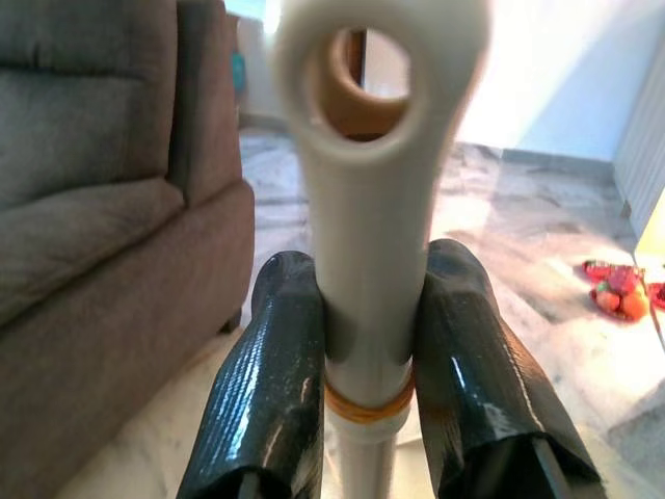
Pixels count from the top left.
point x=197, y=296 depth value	88.1 centimeters
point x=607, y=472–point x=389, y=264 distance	103.1 centimeters
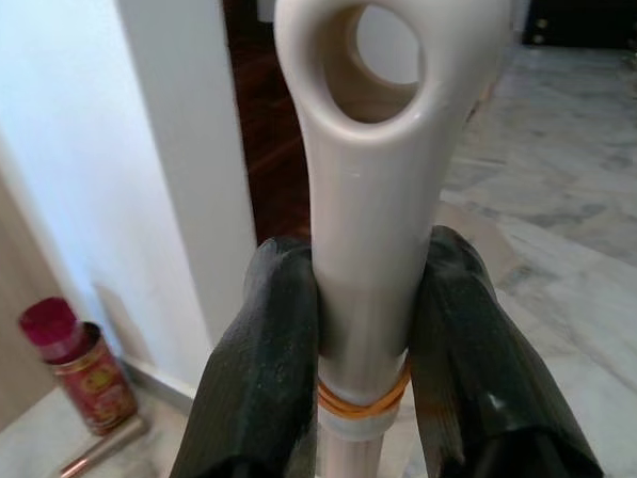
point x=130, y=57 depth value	46.5 centimeters
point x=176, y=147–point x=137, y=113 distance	6.0 centimeters
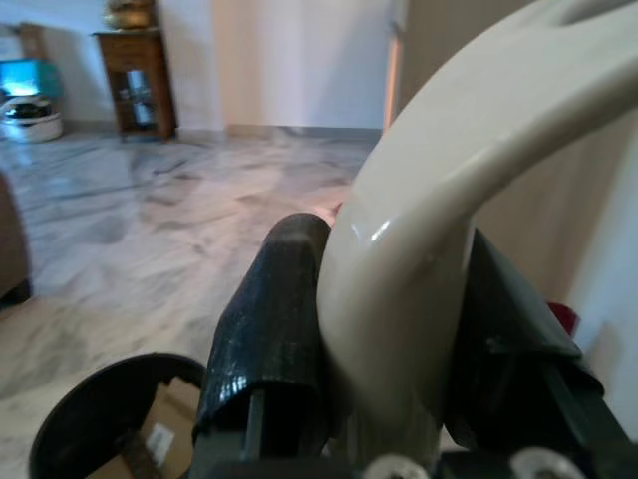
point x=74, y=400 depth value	66.2 centimeters
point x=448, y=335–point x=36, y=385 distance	125.2 centimeters
